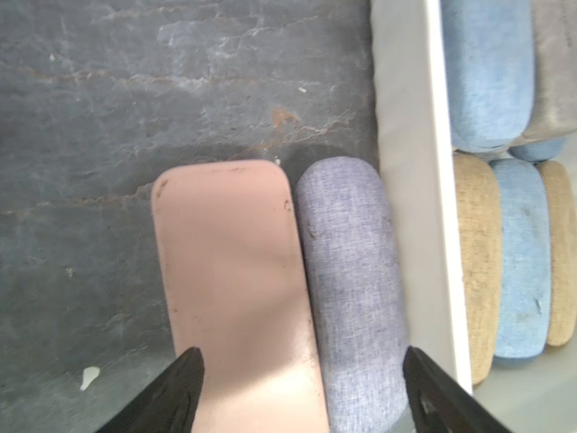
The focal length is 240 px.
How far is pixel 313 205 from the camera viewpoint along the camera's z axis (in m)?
0.135

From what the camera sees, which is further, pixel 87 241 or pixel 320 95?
pixel 320 95

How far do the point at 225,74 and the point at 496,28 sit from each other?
15.3cm

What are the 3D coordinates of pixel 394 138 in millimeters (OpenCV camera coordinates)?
(68, -47, 151)

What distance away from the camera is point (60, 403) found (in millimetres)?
124

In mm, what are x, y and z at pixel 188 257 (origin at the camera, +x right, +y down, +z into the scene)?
(-46, 18, 117)

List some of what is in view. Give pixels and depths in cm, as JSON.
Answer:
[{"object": "pink case", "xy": [230, 262], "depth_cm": 12.3}]

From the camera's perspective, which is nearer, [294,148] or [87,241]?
[87,241]

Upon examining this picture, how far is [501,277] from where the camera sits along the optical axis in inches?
6.98

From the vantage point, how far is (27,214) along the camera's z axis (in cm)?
12.6

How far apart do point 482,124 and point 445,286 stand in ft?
0.274

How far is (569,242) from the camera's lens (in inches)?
7.67

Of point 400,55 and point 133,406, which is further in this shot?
point 400,55

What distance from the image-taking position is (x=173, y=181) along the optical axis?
11.8 centimetres

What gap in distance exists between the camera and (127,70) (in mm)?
142

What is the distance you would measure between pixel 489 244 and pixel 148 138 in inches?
8.89

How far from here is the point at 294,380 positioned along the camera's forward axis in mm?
128

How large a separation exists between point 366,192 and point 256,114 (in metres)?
0.086
